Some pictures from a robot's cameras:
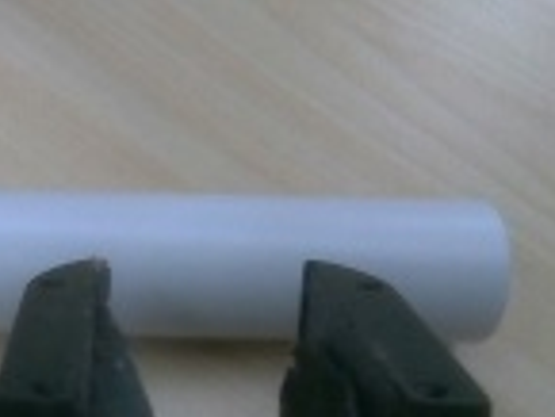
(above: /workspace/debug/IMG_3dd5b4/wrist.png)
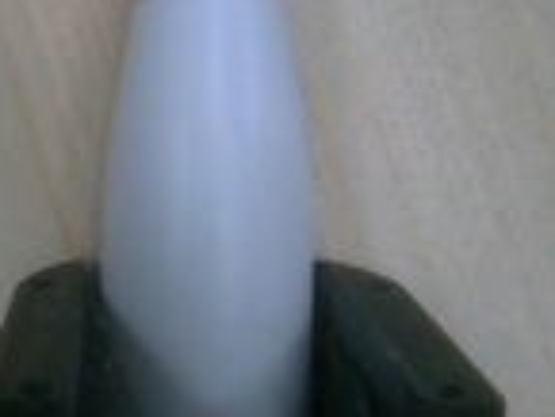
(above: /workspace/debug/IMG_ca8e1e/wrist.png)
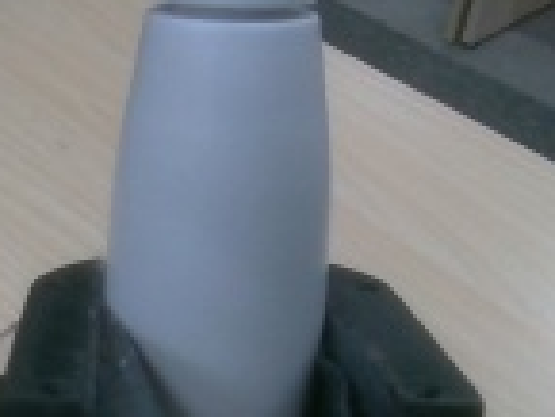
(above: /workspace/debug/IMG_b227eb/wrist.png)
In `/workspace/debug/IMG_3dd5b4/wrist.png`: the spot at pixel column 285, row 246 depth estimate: 14 cm.
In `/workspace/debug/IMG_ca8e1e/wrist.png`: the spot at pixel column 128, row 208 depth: 8 cm.
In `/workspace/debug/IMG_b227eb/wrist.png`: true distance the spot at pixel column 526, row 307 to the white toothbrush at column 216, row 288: 35 cm.
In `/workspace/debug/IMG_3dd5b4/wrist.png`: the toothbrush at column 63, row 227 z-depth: 14 cm.
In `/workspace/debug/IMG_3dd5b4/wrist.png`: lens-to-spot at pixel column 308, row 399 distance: 10 cm.
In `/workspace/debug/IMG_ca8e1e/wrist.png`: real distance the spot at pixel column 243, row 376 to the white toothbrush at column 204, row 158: 2 cm.
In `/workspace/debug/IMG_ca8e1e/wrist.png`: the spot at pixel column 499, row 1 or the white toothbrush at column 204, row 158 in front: The white toothbrush at column 204, row 158.
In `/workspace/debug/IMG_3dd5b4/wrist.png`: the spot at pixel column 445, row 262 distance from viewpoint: 15 cm.
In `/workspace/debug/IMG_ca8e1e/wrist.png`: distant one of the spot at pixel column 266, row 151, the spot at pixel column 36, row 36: The spot at pixel column 36, row 36.
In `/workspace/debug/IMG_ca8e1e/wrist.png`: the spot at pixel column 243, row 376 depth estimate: 8 cm.
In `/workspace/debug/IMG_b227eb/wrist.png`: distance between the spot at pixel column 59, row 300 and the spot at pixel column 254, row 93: 3 cm.
